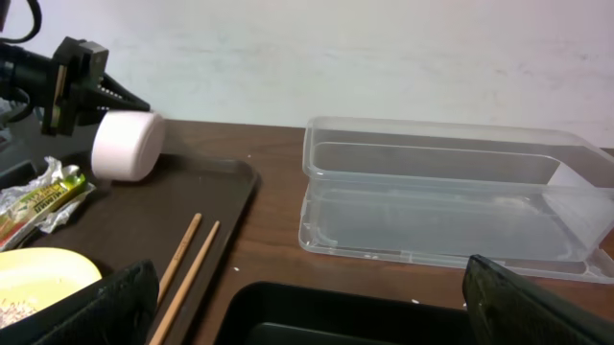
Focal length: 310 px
Along the tool axis, the wooden chopstick at column 179, row 296 sits beyond the tool tip by 129 mm.
In its own frame, the gripper should go toward the black tray at column 278, row 314 by 22 mm left and 143 mm down.
Looking down the gripper's axis, the fingertips are behind the black tray at column 278, row 314 by 111 mm.
Horizontally, the wooden chopstick at column 179, row 296 is offset from the gripper to the left.
From the hand camera's perspective, the wooden chopstick at column 179, row 296 is offset from the gripper centerline by 142 mm down.
